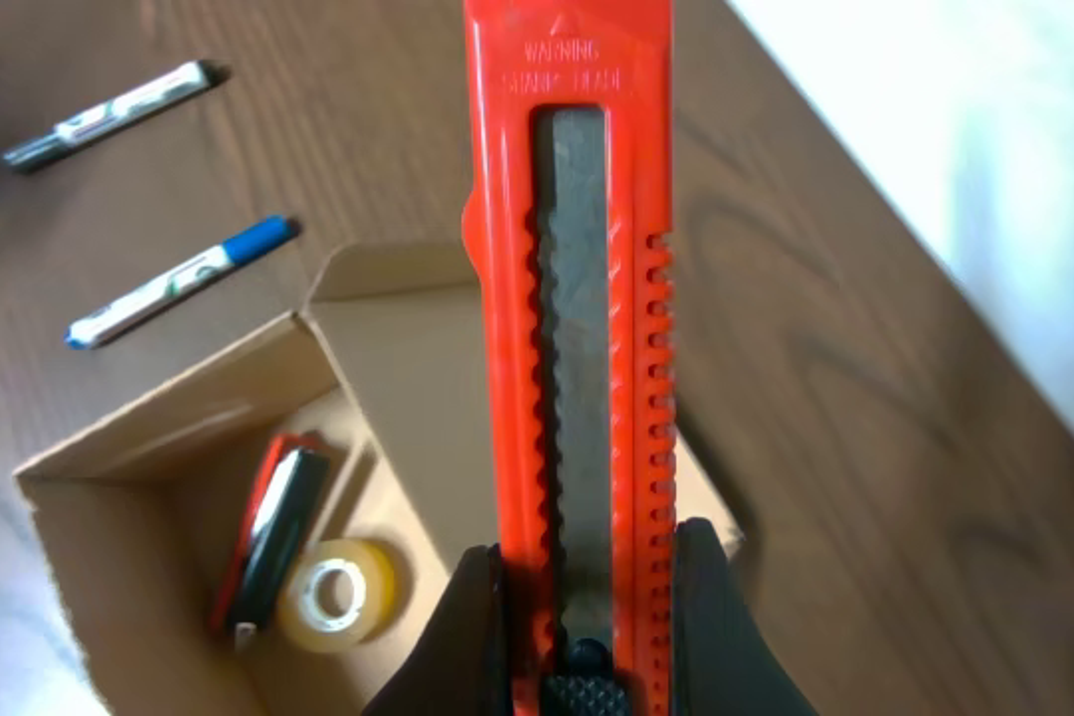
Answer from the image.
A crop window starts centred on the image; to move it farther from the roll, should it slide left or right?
right
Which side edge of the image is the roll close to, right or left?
left
